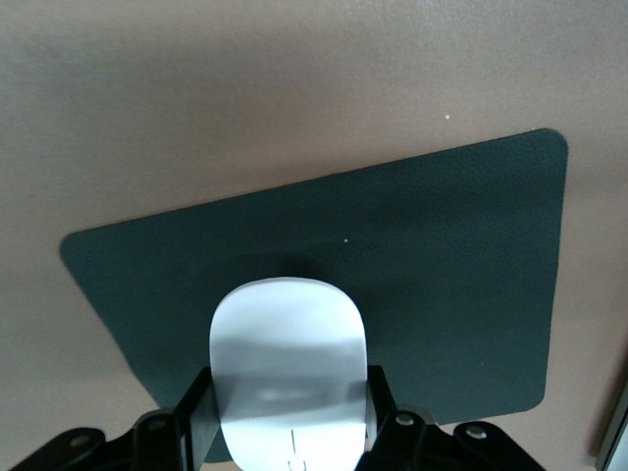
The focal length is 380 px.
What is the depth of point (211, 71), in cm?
12.9
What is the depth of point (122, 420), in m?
0.210
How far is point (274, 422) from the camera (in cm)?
15.4
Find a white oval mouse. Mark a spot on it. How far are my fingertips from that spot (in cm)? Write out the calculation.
Where the fingertips would meet: pixel (293, 383), depth: about 16.4 cm
White oval mouse: pixel (288, 342), depth: about 14.3 cm
Forward = object depth - fingertip depth = 14.3 - 16.4 = -2.1 cm
Right of the fingertips: about 0.0 cm
Down from the fingertips: about -2.4 cm
Distance = sqrt(forward^2 + right^2 + down^2) = sqrt((-2.1)^2 + 0.0^2 + (-2.4)^2) = 3.2 cm
